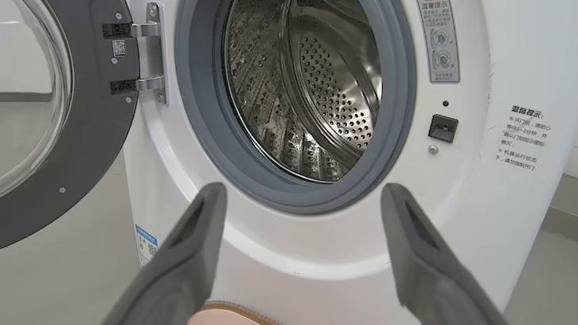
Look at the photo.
* **distance camera to point <552, 174> (mm):** 297
* **distance camera to point <248, 291> (mm):** 576
* **distance camera to point <455, 96> (mm):** 339
* **distance camera to point <532, 282> (mm):** 875
* **distance camera to point <573, 252> (mm):** 1002
* **distance camera to point <144, 149> (mm):** 633
